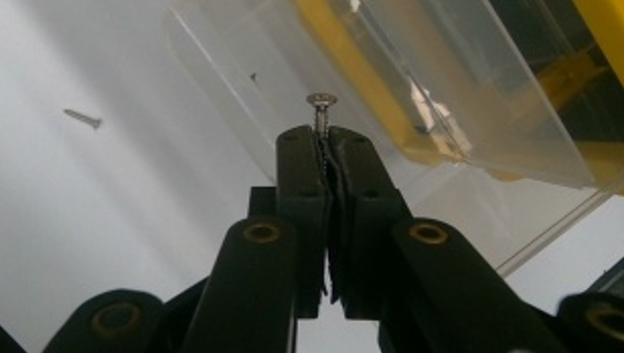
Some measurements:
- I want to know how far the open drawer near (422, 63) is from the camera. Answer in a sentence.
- It's 7.8 inches away.
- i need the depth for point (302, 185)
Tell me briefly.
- Around 3.4 inches.
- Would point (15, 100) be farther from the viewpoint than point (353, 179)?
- yes
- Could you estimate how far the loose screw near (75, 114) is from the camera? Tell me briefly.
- Somewhere near 11.2 inches.
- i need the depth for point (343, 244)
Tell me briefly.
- 3.4 inches from the camera.
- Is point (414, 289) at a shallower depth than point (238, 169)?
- yes
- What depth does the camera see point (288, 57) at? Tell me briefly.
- 12.2 inches from the camera.
